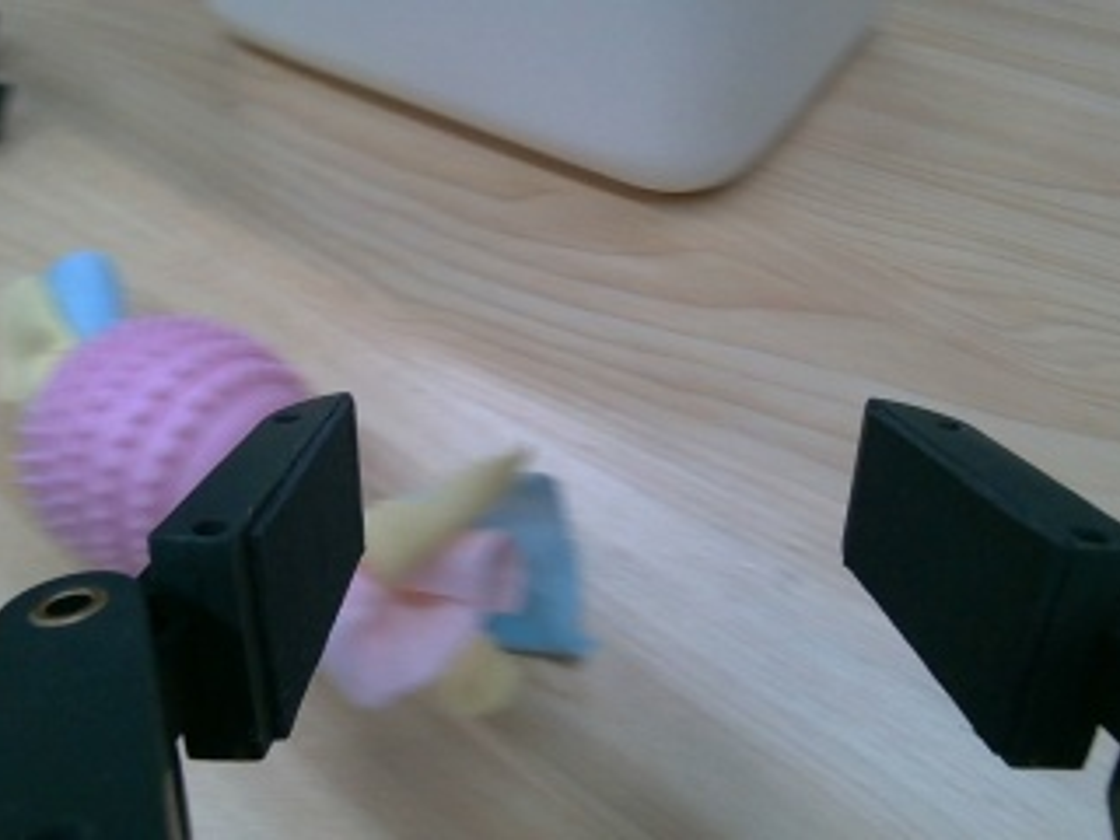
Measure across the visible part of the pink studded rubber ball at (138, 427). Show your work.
Physical span ≈ 5.1 cm
Edge pixels: (47, 523), (231, 331)
Apparent span = √((231 - 47)² + (523 - 331)²) = 266 px
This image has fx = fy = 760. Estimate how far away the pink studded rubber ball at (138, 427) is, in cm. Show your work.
Distance = focal length × physical span / apparent span = 760 × 5.1 / 266 = 14.6 cm
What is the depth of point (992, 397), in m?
0.195
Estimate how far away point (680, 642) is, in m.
0.162
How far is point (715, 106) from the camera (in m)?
0.211
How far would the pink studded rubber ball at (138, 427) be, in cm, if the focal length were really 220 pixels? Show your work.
Distance = focal length × physical span / apparent span = 220 × 5.1 / 266 = 4.2 cm
